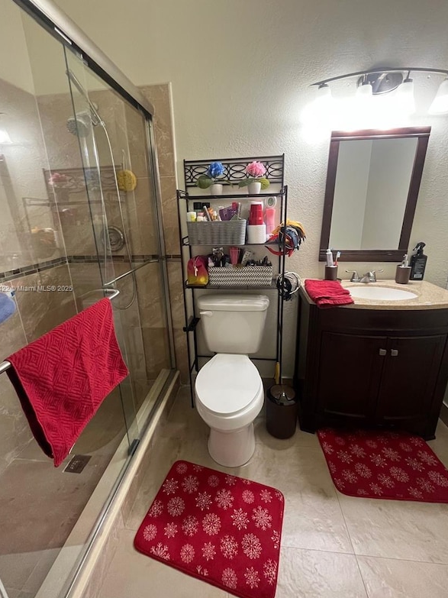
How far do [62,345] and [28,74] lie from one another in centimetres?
154

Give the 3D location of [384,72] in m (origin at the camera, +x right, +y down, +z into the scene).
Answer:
(0.82, -1.17, 1.30)

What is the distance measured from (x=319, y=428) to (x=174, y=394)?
982 mm

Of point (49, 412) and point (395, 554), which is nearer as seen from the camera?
point (49, 412)

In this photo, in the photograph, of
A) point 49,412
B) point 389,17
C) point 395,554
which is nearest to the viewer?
point 49,412

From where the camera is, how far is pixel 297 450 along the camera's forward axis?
4.93 ft

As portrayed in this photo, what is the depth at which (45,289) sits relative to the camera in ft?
4.74

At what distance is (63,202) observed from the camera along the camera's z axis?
57.1 inches

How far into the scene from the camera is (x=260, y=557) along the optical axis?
42.0 inches

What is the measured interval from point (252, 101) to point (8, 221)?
4.80ft

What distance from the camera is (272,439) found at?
157 centimetres

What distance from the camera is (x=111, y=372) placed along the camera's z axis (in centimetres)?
103

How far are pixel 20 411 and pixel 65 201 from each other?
119 cm

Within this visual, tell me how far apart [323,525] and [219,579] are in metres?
0.49

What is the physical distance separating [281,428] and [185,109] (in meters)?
1.96

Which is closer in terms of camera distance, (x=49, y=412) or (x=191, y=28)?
(x=49, y=412)

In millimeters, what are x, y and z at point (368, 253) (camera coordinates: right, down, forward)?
(905, -287, 1631)

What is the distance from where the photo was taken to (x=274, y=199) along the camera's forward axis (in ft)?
5.01

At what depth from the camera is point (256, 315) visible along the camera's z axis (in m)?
1.56

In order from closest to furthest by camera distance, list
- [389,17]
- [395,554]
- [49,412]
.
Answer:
1. [49,412]
2. [395,554]
3. [389,17]

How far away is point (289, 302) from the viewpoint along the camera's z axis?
1.77 meters

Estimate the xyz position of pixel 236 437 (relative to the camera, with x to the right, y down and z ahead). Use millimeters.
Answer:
(61, 716, 1363)

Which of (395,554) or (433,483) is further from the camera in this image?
(433,483)
